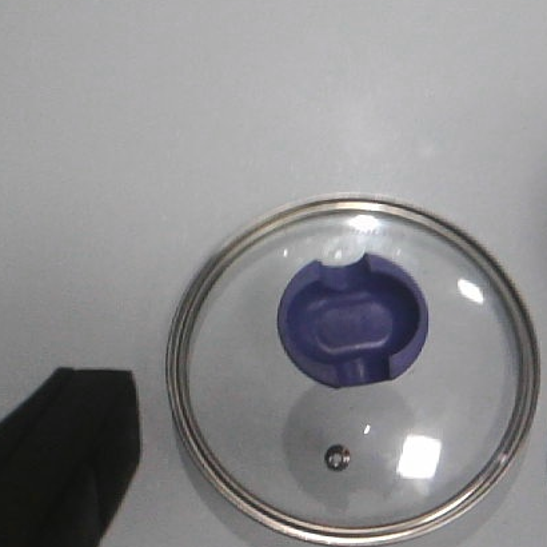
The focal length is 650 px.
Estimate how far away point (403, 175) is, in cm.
35.4
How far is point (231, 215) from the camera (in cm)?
34.5
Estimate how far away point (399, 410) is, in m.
0.303
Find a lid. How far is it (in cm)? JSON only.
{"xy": [354, 366], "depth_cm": 25.9}
